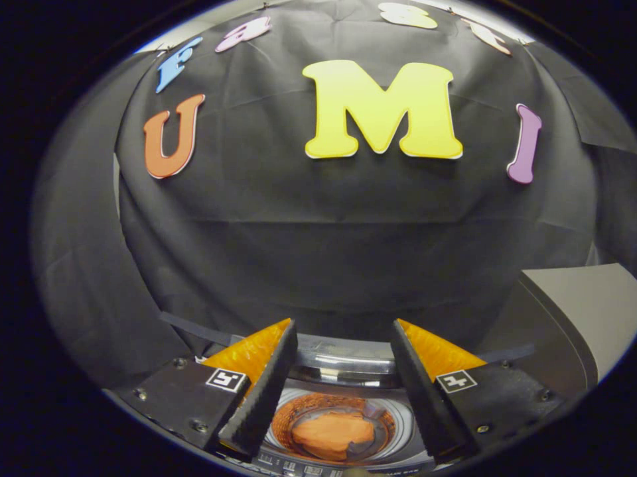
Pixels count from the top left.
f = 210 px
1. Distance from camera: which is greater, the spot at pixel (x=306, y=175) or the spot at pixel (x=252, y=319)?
the spot at pixel (x=252, y=319)
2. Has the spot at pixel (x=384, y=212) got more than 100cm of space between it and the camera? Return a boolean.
false
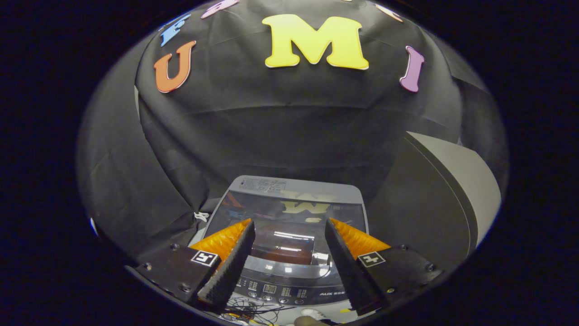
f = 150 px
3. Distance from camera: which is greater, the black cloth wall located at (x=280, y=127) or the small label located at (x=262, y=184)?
the black cloth wall
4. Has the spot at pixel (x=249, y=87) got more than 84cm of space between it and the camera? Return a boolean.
false
